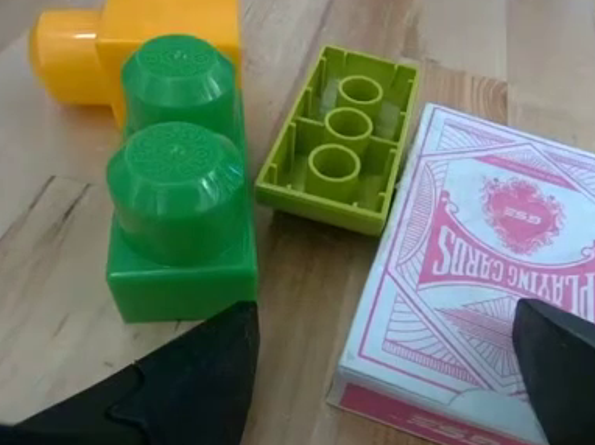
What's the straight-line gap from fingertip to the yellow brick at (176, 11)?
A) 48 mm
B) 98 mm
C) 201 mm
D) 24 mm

B

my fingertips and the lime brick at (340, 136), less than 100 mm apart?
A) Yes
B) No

A

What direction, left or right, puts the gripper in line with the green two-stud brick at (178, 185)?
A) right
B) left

B

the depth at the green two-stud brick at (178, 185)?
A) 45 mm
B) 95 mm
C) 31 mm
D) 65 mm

B

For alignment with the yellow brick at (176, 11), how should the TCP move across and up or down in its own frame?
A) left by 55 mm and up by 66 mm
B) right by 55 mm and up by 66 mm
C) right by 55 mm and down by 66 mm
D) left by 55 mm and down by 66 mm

A

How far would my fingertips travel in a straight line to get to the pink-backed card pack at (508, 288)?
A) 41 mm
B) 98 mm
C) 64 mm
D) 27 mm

D

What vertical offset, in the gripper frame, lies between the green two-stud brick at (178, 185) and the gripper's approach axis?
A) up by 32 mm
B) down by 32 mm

A

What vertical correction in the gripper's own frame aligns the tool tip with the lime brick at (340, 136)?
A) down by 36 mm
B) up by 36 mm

B

